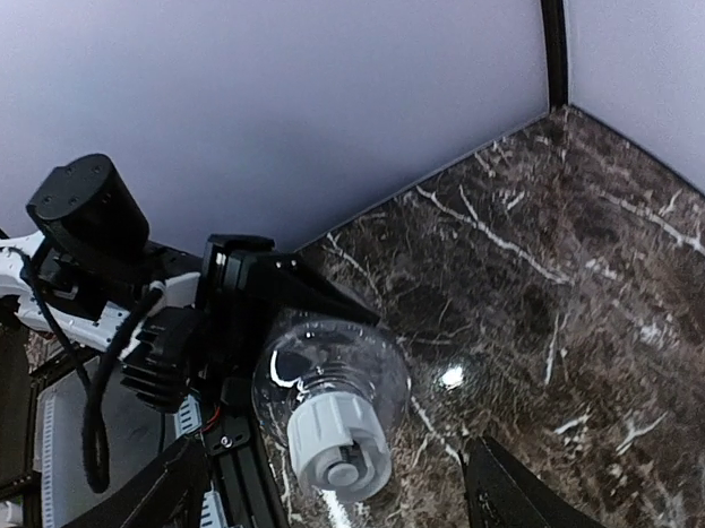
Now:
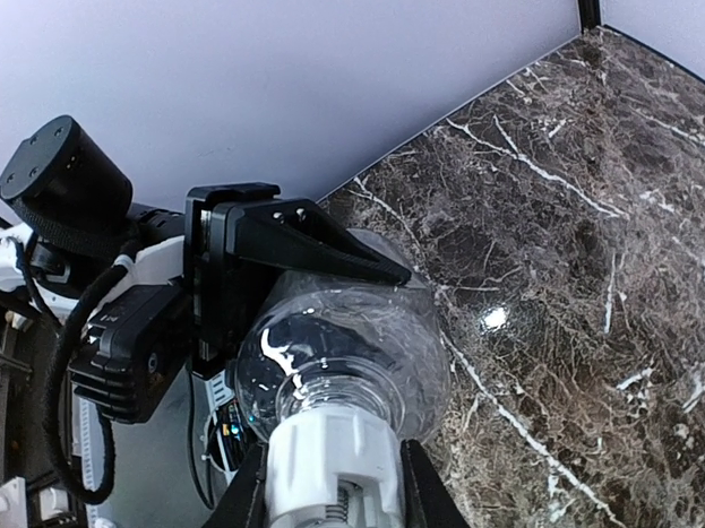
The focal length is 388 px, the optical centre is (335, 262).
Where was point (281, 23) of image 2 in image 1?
[277, 86]
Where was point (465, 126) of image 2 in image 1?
[433, 194]
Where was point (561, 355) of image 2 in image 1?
[504, 402]
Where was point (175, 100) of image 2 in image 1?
[174, 145]
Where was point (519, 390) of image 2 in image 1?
[465, 432]
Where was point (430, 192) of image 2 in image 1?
[395, 253]
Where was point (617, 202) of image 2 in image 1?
[563, 270]
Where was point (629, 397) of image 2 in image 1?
[566, 440]
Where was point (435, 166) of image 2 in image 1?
[401, 229]
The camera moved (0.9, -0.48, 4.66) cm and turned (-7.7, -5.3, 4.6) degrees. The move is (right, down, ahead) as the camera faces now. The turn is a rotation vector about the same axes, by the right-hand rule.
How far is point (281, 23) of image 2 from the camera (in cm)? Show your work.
Same point in image 1: (277, 86)
Lens distortion: too large to triangulate
Depth by eye ~ 40.0 cm
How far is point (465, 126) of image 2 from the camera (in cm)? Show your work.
Same point in image 1: (433, 194)
Lens distortion: too large to triangulate
Depth by eye ~ 49.9 cm
